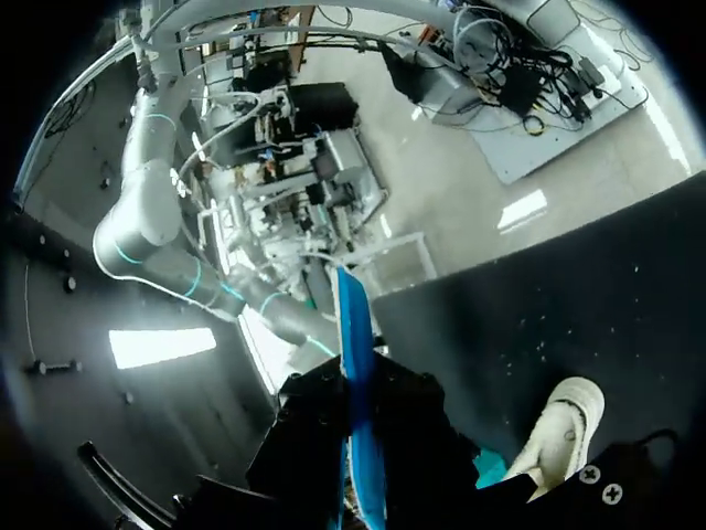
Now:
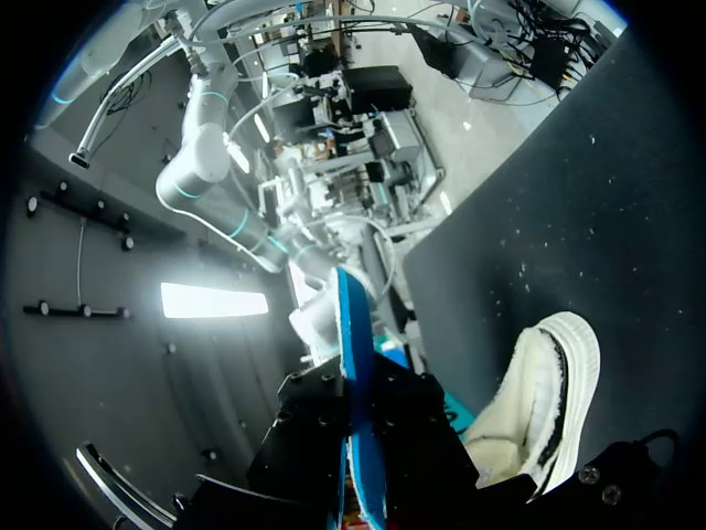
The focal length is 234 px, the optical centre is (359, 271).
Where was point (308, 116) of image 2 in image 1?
[250, 137]
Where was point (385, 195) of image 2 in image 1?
[324, 216]
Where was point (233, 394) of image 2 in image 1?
[196, 435]
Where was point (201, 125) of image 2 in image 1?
[145, 162]
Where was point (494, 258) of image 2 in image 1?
[510, 330]
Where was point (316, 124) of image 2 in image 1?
[256, 145]
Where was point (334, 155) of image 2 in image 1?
[274, 177]
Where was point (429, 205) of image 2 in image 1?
[371, 225]
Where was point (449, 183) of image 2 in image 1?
[393, 205]
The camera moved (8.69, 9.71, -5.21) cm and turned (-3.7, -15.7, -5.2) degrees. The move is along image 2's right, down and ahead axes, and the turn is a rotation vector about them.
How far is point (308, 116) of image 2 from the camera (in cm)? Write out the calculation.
Match in image 1: (250, 137)
Lens distortion: too large to triangulate
Estimated depth ≈ 176.2 cm
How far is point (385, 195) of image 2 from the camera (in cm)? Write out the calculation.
Match in image 1: (324, 216)
Lens distortion: small
With the camera's turn undone = (324, 216) rotated by (3.7, 15.7, 5.2) degrees = (394, 200)
Disparity in x = 394 − 385 = 9 px, too small to triangulate
Estimated depth ≈ 321.1 cm
